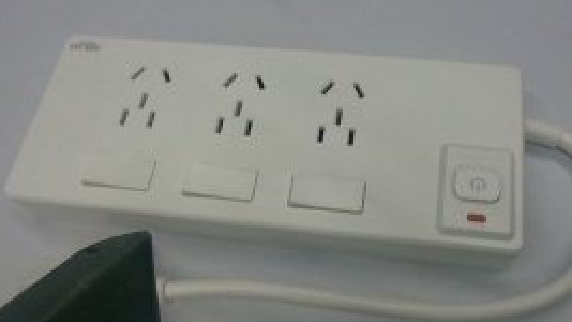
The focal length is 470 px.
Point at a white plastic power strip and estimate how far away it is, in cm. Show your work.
Pixel: (339, 151)
Endpoints: (31, 130), (522, 169)
Span in pixels = √((522 − 31)² + (169 − 130)²) = 493 px
Physical span ≈ 20.8 cm
Depth = focal length × physical span / span in pixels = 470 × 20.8 / 493 = 19.8 cm
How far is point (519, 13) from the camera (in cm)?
23.8
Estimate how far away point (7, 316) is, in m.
0.06
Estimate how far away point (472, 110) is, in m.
0.19
